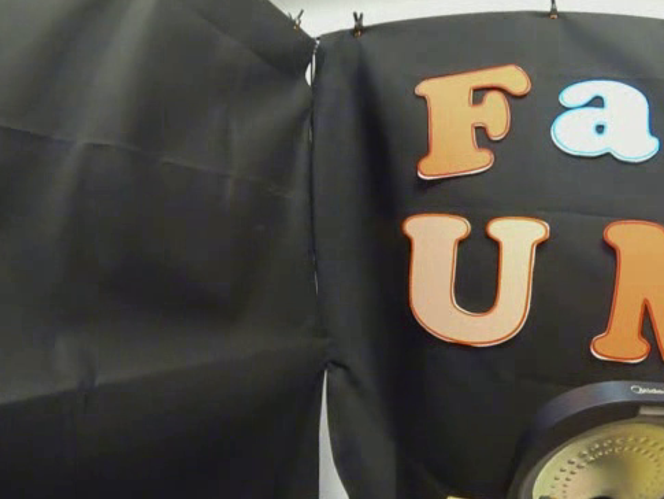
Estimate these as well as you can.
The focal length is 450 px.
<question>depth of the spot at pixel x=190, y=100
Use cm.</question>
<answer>71.5</answer>
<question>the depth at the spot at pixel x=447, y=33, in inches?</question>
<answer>35.3</answer>
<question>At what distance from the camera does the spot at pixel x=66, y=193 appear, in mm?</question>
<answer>525</answer>
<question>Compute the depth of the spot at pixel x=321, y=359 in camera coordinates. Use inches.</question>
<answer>39.6</answer>
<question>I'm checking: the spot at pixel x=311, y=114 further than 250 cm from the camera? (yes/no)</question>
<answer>No</answer>
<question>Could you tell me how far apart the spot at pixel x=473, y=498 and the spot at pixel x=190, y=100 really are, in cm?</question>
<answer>107.1</answer>
